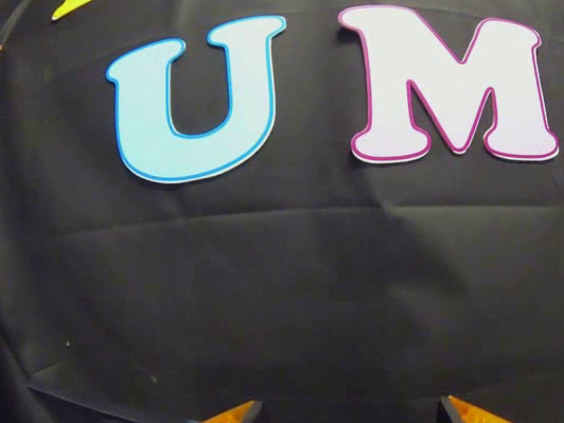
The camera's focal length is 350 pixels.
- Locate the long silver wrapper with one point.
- I don't see a long silver wrapper.
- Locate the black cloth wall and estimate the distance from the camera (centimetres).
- (x=347, y=281), 50.6 cm
